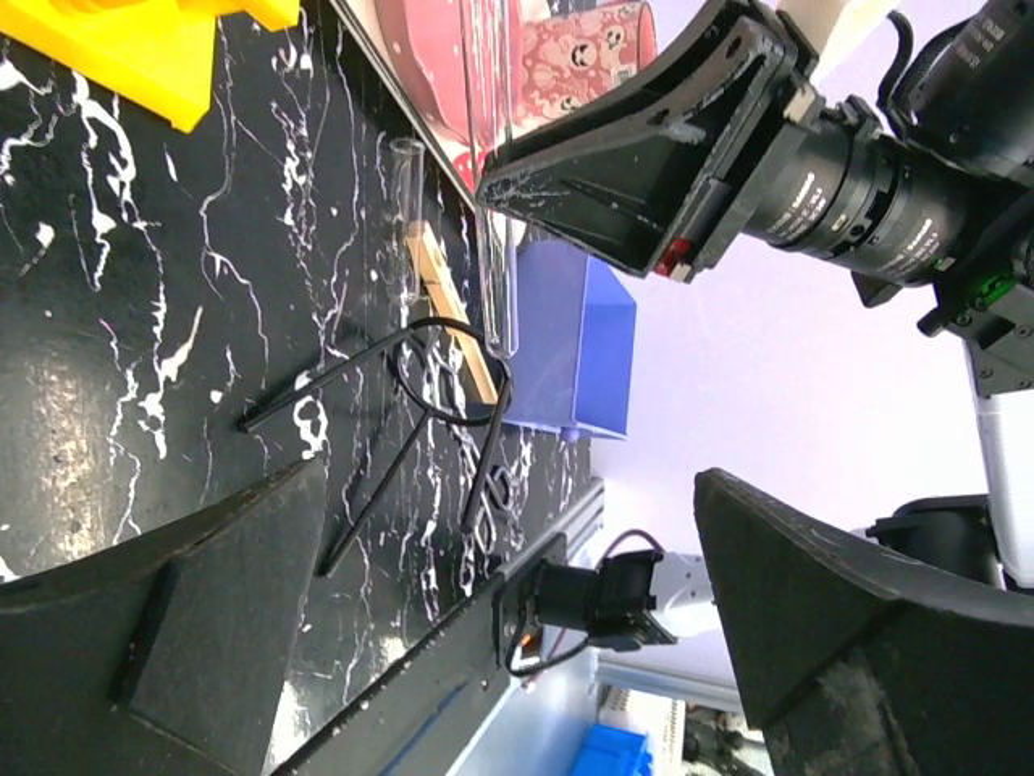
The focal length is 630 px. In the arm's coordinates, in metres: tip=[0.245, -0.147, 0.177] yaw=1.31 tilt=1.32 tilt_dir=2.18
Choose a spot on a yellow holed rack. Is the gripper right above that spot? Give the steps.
Yellow holed rack: at (149, 49)
Where the gripper would land: (47, 438)
Error right in the picture ~ 0.023 m
Error up in the picture ~ 0.138 m
Picture right, in the arm's axes = (cos(yaw), sin(yaw)) = (cos(1.31), sin(1.31)) = (0.258, 0.966)
Picture up, in the arm's axes = (-sin(yaw), cos(yaw)) = (-0.966, 0.258)
Move = error right * picture right + error up * picture up = 0.023 * (0.258, 0.966) + 0.138 * (-0.966, 0.258) = (-0.127, 0.058) m
New position = tip + move = (0.245, -0.147) + (-0.127, 0.058) = (0.118, -0.089) m
Length of the move = sqrt((-0.127)**2 + 0.058**2) = 0.140 m
Lined up (within 0.02 m)? 0.140 >= 0.02, so no
